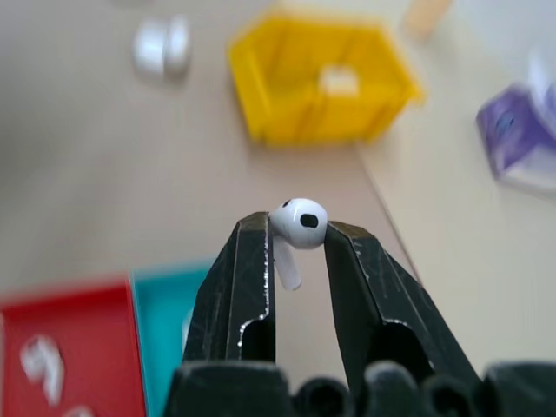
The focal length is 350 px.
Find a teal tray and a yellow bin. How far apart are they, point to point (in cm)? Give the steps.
Teal tray: pixel (165, 291), depth ≈ 23.8 cm
Yellow bin: pixel (319, 80), depth ≈ 39.2 cm
Difference across the image ≈ 24.0 cm
Depth difference = 39.2 − 23.8 = 15.4 cm
Total distance = √(difference across the image² + depth difference²) = √(24.0² + 15.4²) = 28.5 cm
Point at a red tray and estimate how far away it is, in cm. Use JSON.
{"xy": [89, 321], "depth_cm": 21.9}
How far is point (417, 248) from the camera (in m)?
0.329
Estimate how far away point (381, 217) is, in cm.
33.7
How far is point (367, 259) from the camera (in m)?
0.072
